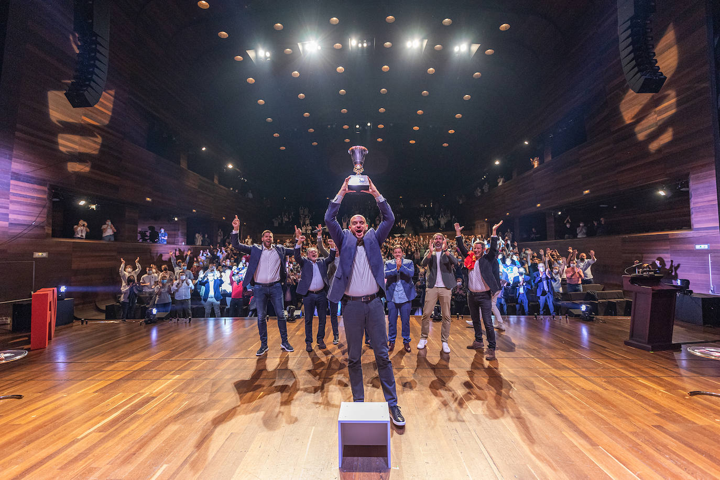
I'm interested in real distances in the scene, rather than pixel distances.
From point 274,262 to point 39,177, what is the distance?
19.3 ft

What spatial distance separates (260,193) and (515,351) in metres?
15.1

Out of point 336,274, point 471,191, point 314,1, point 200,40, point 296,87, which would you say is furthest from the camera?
point 471,191

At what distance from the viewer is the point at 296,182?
16609 millimetres

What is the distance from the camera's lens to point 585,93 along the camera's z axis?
790cm

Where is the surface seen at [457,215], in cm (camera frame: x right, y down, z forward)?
(543, -138, 1661)

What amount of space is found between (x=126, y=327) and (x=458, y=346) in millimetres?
6052

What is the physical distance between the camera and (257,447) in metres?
1.97

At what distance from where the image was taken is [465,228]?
15.4m

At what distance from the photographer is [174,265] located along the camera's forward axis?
887 cm

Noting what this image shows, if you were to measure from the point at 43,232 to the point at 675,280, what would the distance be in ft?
41.4

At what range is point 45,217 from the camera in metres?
6.11

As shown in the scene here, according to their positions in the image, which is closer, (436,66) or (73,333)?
(73,333)

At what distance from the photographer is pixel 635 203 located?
7.85m

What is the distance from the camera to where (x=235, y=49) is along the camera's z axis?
770 cm

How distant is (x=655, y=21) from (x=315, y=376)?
9502 millimetres

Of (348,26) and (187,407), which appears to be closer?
(187,407)

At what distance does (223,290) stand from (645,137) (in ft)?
32.8

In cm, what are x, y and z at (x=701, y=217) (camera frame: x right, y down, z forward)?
(644, -43, 564)

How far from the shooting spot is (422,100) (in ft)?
32.6

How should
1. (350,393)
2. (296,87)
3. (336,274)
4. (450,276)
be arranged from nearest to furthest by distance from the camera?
(336,274) < (350,393) < (450,276) < (296,87)

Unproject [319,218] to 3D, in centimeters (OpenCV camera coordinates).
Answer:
(-234, -124, 1745)

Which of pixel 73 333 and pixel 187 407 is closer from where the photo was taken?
pixel 187 407
